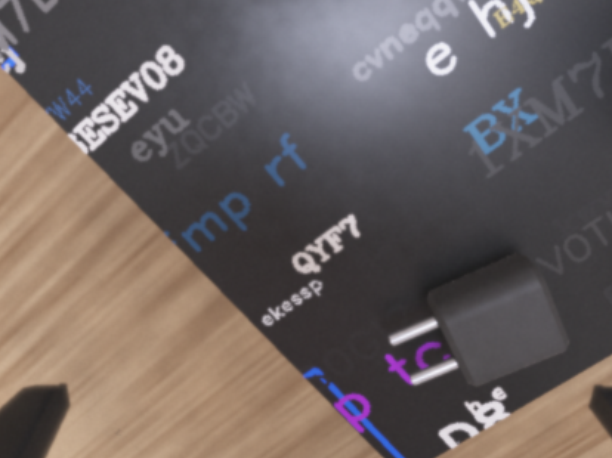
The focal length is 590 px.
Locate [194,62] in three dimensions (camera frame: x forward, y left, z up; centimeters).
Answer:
(18.2, 3.5, 5.1)

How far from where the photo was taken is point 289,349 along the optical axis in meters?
0.22

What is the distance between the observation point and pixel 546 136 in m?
0.20

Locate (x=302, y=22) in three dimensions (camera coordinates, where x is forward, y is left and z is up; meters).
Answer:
(0.179, 0.001, 0.062)

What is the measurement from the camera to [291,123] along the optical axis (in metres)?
0.19

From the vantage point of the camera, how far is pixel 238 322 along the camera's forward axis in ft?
0.72

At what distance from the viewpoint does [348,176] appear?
0.20 meters

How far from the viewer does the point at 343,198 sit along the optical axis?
0.20 metres

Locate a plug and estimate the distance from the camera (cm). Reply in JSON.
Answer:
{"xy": [491, 322], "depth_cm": 19.8}

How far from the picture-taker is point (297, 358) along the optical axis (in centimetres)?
22.4

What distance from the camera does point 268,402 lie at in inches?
9.16
